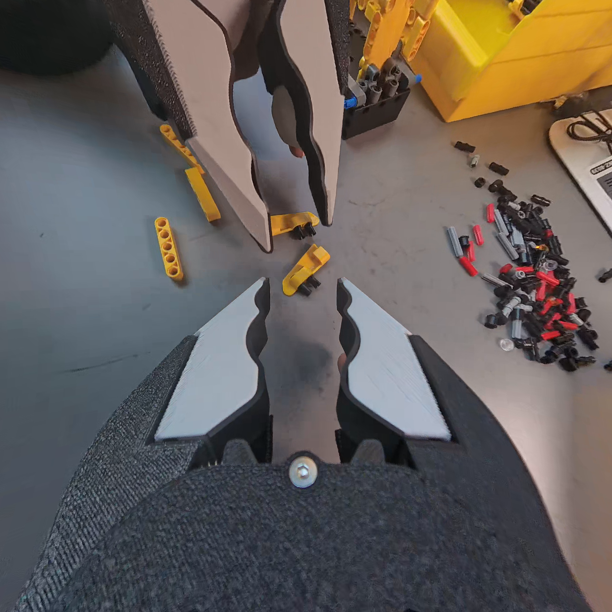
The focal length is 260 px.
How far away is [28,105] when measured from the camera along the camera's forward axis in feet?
0.552

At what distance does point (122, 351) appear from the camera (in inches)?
5.49

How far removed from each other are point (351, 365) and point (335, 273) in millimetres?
102

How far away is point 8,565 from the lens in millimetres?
110

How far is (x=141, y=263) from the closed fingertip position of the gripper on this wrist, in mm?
100

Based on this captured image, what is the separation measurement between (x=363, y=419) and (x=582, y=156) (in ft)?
1.145

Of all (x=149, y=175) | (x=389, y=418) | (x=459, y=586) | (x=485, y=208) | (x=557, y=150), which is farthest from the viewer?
(x=557, y=150)

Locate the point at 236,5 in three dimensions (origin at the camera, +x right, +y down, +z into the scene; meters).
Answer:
(-0.029, -0.127, 0.108)

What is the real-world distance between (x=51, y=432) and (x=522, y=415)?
0.270 metres

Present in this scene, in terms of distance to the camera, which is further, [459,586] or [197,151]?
[197,151]

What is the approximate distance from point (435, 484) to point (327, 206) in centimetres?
13.7

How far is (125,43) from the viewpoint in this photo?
0.286ft

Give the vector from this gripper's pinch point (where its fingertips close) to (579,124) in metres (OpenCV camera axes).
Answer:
(0.263, -0.160, 0.094)

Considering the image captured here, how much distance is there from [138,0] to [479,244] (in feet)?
0.747

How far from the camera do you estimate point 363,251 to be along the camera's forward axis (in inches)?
7.17

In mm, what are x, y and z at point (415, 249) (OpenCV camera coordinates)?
(81, -42, 190)

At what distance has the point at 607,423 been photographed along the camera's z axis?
0.583ft

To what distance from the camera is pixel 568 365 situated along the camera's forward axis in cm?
17.9

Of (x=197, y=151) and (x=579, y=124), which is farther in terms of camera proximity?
(x=579, y=124)

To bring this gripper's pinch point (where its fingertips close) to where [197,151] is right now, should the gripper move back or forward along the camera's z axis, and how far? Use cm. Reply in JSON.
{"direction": "back", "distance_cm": 4.2}

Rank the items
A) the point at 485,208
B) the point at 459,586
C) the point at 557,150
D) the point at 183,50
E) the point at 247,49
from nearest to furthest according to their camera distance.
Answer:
the point at 459,586 → the point at 183,50 → the point at 247,49 → the point at 485,208 → the point at 557,150

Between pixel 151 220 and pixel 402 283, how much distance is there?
0.559 feet

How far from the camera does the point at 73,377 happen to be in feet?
0.434

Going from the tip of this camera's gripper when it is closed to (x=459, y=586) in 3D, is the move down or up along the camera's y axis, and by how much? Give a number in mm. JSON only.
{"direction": "down", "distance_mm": 57}

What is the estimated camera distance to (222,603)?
3.7 centimetres

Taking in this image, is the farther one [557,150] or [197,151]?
[557,150]

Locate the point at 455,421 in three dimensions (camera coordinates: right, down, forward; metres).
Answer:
(0.038, 0.029, 0.065)
